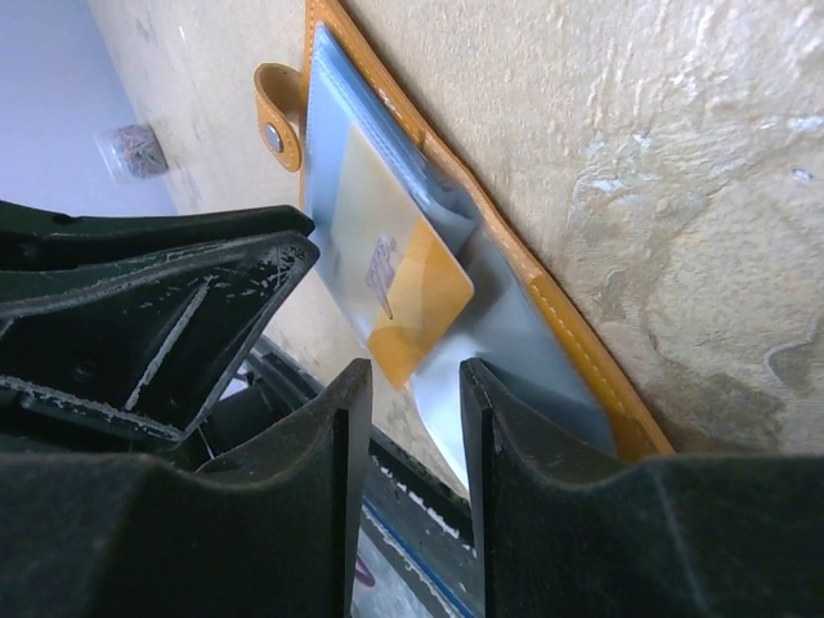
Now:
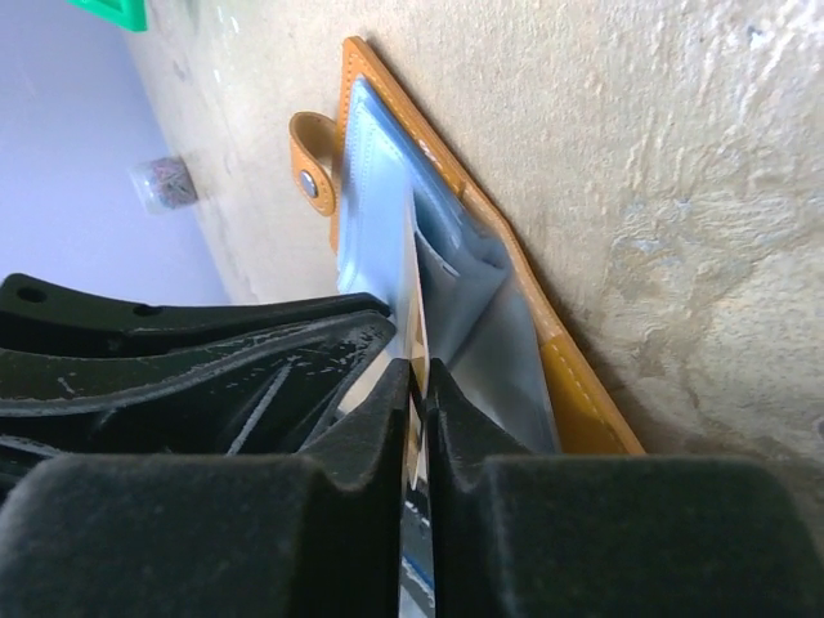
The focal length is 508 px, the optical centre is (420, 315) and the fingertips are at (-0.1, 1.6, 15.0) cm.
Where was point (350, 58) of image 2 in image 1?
[312, 3]
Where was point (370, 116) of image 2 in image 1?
[330, 64]
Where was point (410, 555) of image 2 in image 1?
[384, 521]
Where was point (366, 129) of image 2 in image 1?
[327, 78]
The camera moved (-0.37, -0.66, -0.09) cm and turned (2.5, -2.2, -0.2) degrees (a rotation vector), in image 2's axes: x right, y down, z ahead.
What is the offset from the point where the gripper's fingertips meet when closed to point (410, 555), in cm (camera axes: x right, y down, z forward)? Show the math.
In image 1: (384, 521)
Lens distortion: small
With the camera's turn undone = (384, 521) rotated by (-2.5, 2.2, 0.2) degrees = (402, 547)
Parallax in x = 402 - 410 = -8 px, too small to triangulate
Depth ~ 31.4 cm
Right of the camera ~ -0.7 cm
Down from the camera ~ 15.0 cm
Offset = (right, down, depth) - fingertips = (-0.7, 15.0, 31.4) - (-0.1, 1.6, 15.0) = (-0.6, 13.4, 16.4) cm
Between the fingers? no
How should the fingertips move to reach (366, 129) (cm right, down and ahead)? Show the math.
In image 1: (327, 78)
Lens distortion: small, but the parallax is too slight for a reliable depth
Depth ~ 13.6 cm
Right of the camera = (x - centre x) * depth / focal length = (366 - 420) * 13.6 / 508 = -1.4 cm
Down from the camera = (y - centre y) * depth / focal length = (129 - 315) * 13.6 / 508 = -5.0 cm
Offset = (right, down, depth) - fingertips = (-1.4, -5.0, 13.6) - (-0.1, 1.6, 15.0) = (-1.3, -6.6, -1.4) cm
Between the fingers? no
